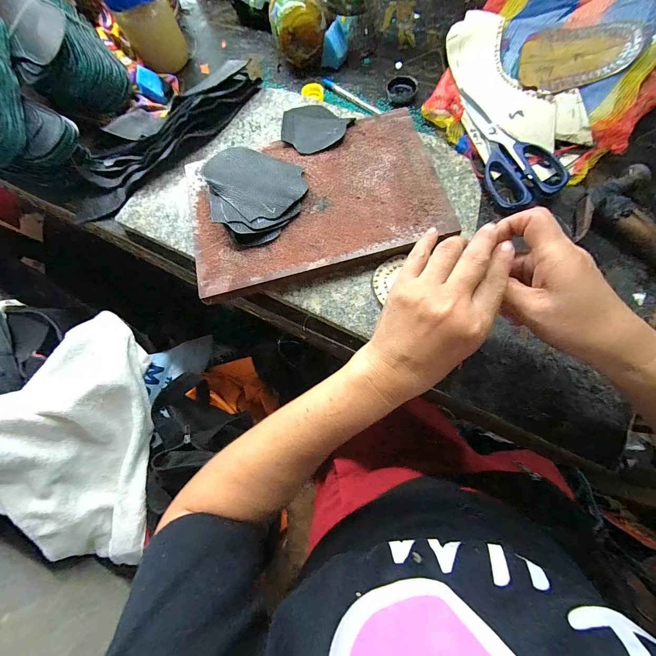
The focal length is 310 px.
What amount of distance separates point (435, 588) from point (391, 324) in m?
0.194

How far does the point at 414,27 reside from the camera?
1.559ft

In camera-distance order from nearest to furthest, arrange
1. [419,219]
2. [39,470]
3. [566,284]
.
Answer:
1. [566,284]
2. [419,219]
3. [39,470]

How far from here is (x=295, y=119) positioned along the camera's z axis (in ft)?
1.238

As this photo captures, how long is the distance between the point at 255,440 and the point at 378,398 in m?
0.115

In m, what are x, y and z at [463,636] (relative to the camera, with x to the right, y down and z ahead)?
(0.086, 0.196, 0.194)

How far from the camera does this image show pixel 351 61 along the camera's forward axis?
458 mm

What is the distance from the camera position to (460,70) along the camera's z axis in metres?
0.423

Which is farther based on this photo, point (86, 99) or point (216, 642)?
point (86, 99)

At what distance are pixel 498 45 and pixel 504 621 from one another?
60.3 centimetres

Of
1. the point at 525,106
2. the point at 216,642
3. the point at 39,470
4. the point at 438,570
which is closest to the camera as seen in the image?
the point at 216,642

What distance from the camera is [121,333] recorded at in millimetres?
478

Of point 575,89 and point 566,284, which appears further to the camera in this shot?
point 575,89

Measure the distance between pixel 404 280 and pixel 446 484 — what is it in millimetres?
278

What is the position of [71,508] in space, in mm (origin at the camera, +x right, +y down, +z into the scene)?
(-381, 269, 455)

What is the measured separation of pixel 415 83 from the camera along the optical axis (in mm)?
421

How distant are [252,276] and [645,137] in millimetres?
504

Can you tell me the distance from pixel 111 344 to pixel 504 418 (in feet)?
1.739

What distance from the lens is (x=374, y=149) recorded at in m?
0.355

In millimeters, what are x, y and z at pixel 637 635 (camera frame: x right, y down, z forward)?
(184, 183, 182)

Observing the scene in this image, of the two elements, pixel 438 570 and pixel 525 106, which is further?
pixel 525 106

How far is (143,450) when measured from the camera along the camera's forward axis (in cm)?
49.4

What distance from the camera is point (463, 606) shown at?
21.1cm
